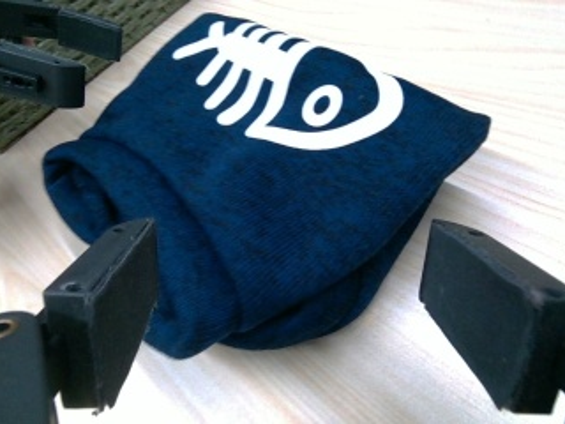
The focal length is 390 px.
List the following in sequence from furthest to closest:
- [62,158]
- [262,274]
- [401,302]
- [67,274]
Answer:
[62,158], [401,302], [262,274], [67,274]

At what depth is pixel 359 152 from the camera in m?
0.163

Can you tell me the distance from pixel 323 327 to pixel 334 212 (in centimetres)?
4.6

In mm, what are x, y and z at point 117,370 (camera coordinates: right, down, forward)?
(-32, 30, 71)

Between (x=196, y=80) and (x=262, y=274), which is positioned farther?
(x=196, y=80)

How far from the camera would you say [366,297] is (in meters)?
0.163

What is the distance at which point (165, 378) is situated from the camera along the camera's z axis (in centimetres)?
17.6

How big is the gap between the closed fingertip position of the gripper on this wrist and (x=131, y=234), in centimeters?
4.4

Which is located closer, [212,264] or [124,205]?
[212,264]

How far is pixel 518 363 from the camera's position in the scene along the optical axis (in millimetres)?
71

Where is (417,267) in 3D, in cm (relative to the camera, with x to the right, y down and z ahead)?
(6.0, 2.5, 17.6)

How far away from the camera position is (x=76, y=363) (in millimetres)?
62

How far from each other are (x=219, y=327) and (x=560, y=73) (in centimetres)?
21.9

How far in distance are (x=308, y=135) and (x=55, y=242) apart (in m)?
0.183

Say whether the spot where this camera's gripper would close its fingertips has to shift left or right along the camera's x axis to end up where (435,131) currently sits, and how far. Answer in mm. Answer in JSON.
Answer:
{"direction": "right", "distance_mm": 59}

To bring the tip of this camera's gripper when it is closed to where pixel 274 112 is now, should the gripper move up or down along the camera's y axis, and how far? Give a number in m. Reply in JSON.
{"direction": "up", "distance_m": 0.057}

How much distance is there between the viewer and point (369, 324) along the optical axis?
168 mm

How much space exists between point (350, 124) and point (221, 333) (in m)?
0.101

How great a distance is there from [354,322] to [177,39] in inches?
8.11

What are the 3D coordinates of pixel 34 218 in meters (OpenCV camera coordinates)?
(-0.179, 0.005, 0.263)

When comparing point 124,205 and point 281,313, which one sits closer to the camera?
point 281,313

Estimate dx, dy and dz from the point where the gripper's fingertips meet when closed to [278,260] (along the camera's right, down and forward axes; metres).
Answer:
(-0.002, 0.012, 0.033)

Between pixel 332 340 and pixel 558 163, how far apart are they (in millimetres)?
132

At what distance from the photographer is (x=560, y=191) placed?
0.179 meters

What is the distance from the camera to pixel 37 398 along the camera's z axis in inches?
1.80

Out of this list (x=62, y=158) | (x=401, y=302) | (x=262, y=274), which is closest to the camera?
(x=262, y=274)

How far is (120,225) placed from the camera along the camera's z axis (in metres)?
0.088
